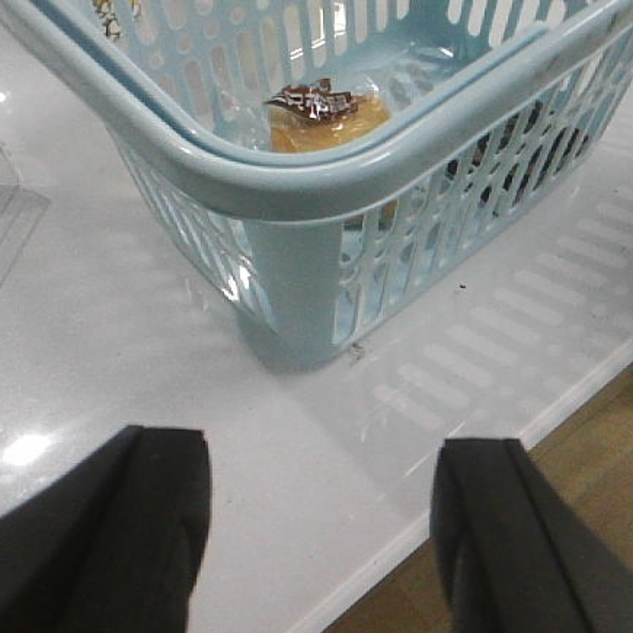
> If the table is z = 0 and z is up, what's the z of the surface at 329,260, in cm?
About 11.5 cm
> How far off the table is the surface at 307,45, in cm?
About 4.9 cm
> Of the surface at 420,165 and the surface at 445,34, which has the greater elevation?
The surface at 420,165
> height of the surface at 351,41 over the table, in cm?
About 3.2 cm
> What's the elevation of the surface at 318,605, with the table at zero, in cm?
About 0.0 cm
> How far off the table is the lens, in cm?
About 35.4 cm
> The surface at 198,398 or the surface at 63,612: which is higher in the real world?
The surface at 63,612
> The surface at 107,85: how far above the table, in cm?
About 18.6 cm
